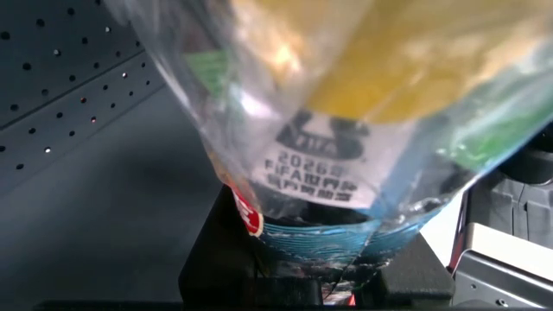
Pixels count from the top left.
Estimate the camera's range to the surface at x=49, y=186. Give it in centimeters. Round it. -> About 25 centimeters.
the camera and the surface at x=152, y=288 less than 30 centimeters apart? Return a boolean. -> True
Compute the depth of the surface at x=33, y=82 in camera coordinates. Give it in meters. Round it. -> Roughly 0.23 meters.
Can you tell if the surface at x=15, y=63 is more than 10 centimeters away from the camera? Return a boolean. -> True
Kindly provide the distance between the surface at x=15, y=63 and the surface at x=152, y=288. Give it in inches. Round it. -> My estimate is 8 inches.
